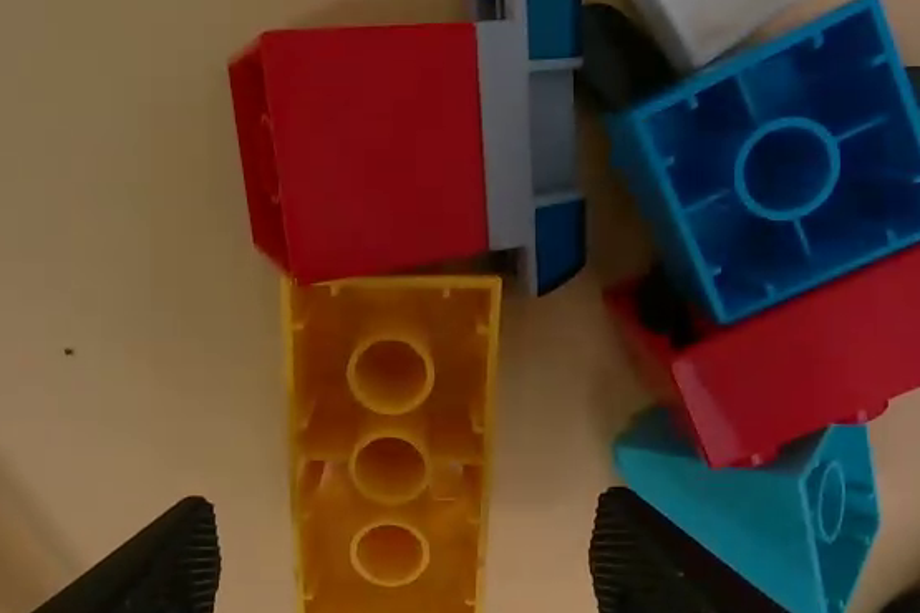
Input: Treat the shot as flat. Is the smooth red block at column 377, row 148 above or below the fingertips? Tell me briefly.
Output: In the shot, the smooth red block at column 377, row 148 is above the fingertips.
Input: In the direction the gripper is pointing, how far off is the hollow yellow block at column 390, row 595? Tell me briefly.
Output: 1.2 cm along the approach axis.
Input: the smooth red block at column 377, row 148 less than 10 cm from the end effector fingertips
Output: yep
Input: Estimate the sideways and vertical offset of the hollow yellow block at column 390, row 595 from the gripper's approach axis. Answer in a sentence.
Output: Shift 0.3 cm to the left and 2.9 cm down.
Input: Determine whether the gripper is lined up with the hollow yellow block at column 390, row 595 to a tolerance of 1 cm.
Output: nope
